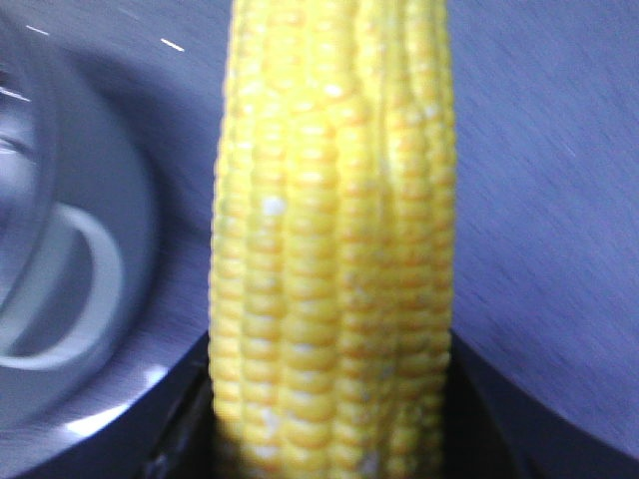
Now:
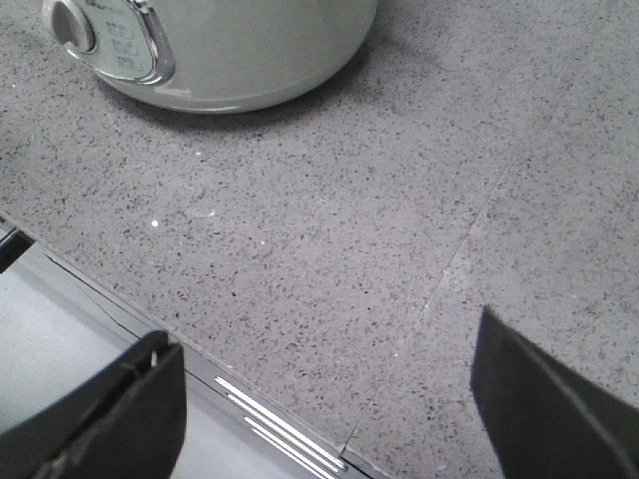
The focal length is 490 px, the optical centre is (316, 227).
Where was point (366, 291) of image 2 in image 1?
out of view
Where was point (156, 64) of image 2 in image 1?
out of view
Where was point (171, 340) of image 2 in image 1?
on the gripper
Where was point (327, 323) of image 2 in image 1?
out of view
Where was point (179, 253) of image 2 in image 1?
out of view
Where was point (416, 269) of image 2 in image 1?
out of view
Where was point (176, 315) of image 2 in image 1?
out of view
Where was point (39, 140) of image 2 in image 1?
out of view
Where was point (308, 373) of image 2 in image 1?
out of view
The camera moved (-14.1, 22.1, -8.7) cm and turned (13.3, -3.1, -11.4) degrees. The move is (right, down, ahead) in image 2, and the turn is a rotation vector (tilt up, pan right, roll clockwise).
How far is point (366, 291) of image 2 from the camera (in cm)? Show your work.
Match in image 1: out of view, so can't triangulate
Depth by eye: about 30.4 cm
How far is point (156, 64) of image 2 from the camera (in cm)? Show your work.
Match in image 1: out of view, so can't triangulate
Depth by eye: about 30.6 cm
